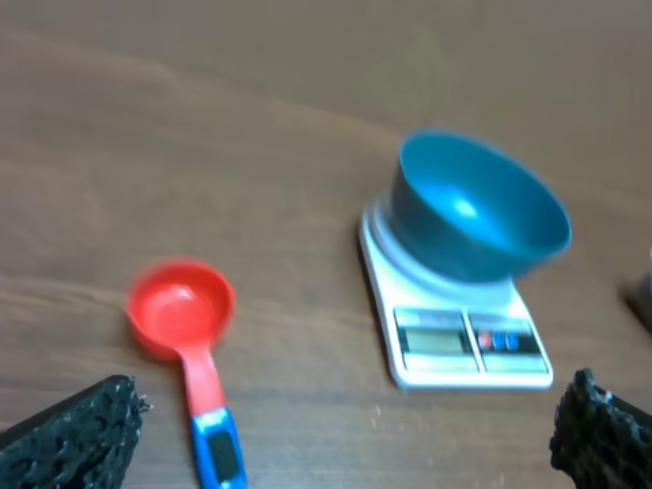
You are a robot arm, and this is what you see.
[INFO] larger camera distance the blue bowl near (477, 208) or pixel (249, 382): blue bowl near (477, 208)
[INFO] the white scale near (470, 341) vs pixel (576, 281) closest: white scale near (470, 341)
[INFO] range to pixel (67, 390) (m): 0.26
[INFO] pixel (203, 360) depth (m): 0.27
[INFO] pixel (106, 332)-pixel (64, 220) closer to camera: pixel (106, 332)
[INFO] viewer distance to pixel (584, 353) (m): 0.42
[INFO] distance between the white scale near (470, 341) and the blue bowl near (477, 208) (m): 0.16
